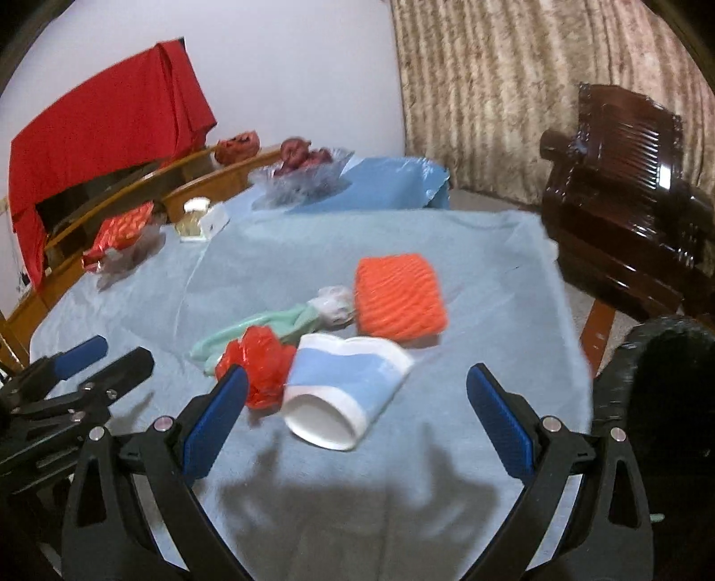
Prompt: Which of the spot at pixel (355, 415) and the spot at pixel (380, 331) is at the greater distance from the camera?
Response: spot at pixel (380, 331)

Prompt: From the camera, how far is the spot at pixel (234, 170)? In inches, please. Roughly is fine. Just the number.
Response: 44

Prompt: At what distance from the camera does the spot at pixel (432, 141) appear? In inches, please. Roughly is fine. Just the number.
Response: 79

Prompt: how far away is the spot at pixel (371, 162) from the camera in this shot
In inches, please. Roughly is fine. Just the number.
Response: 34

